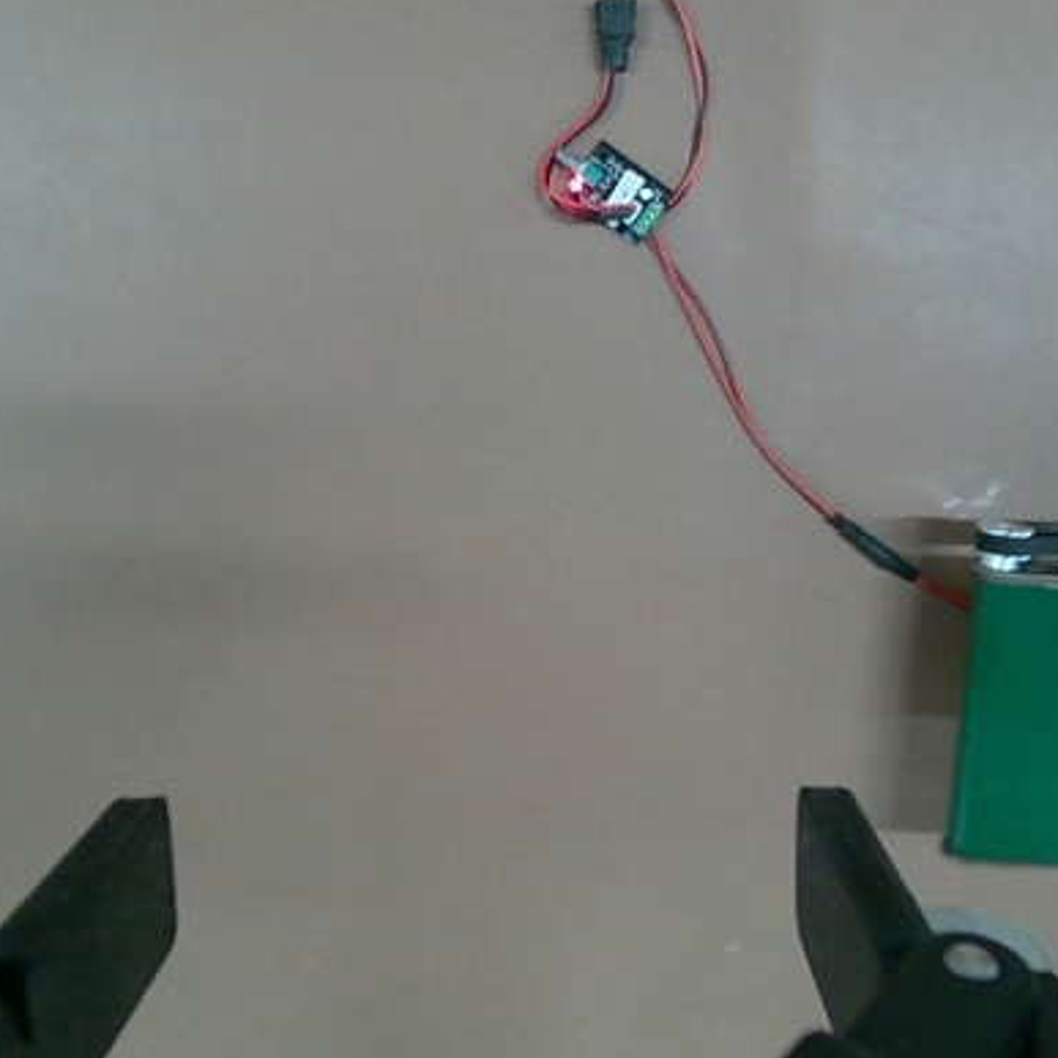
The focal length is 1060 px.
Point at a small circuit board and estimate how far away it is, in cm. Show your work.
Pixel: (619, 184)
Endpoints: (582, 163), (655, 221)
Size in pixels = √((655 - 582)² + (221 - 163)²) = 93 px
True size ≈ 4.9 cm
Depth = focal length · true size / size in pixels = 1060 · 4.9 / 93 = 55.8 cm
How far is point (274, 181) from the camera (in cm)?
57.2
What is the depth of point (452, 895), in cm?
62.5
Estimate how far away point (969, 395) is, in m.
0.59
